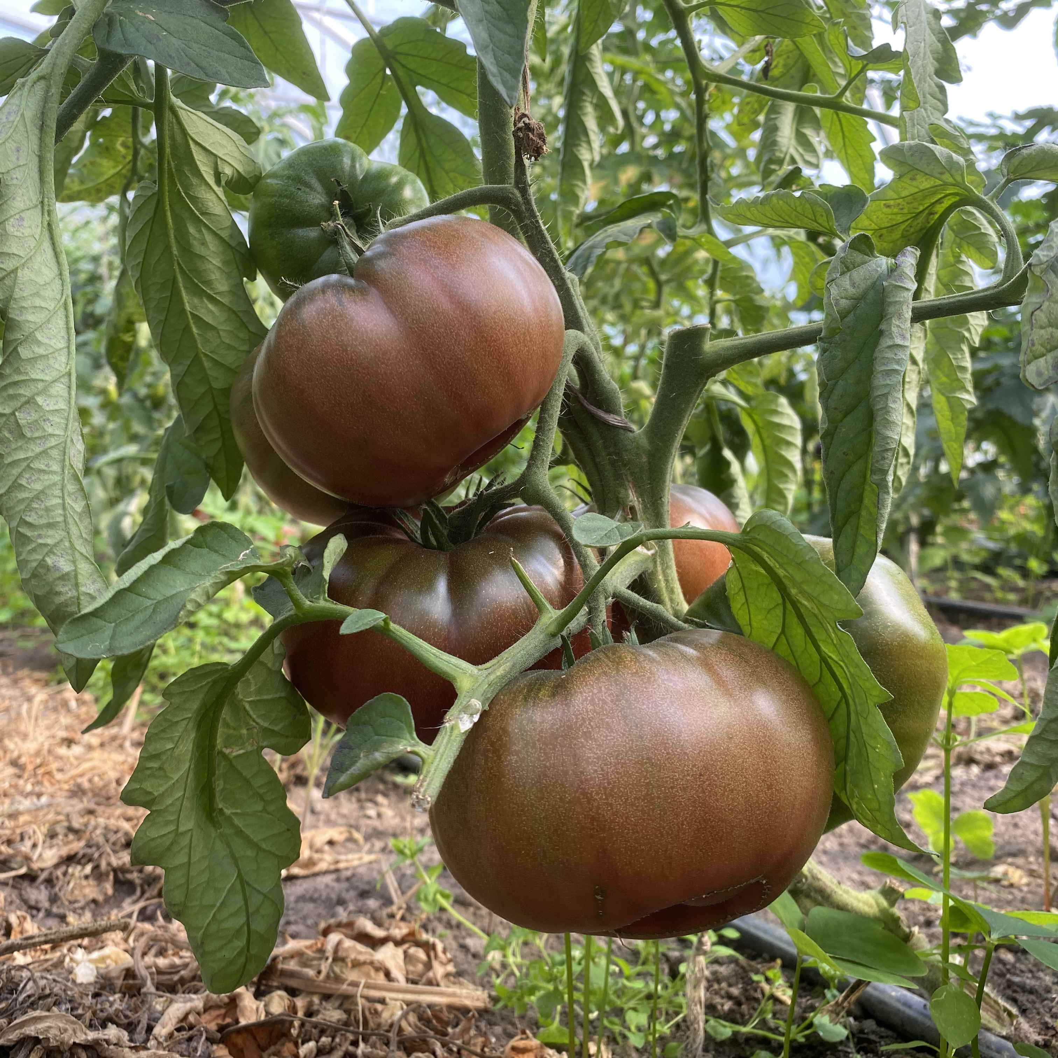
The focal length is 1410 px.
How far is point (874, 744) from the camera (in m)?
0.374
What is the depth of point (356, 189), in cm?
46.1
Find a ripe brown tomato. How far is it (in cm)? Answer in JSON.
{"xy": [639, 789], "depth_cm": 35.0}
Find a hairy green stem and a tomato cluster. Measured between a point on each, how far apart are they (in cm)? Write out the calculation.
Hairy green stem: at (919, 313), depth ≈ 39.6 cm
Tomato cluster: at (575, 738), depth ≈ 35.4 cm
Gap in the image plane ≈ 14.9 cm
Depth gap = 39.6 - 35.4 = 4.2 cm
Total distance = sqrt(gap in the image plane^2 + depth gap^2) = sqrt(14.9^2 + 4.2^2) = 15.5 cm
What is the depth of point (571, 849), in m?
0.351
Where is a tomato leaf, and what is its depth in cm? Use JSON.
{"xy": [196, 273], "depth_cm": 45.9}
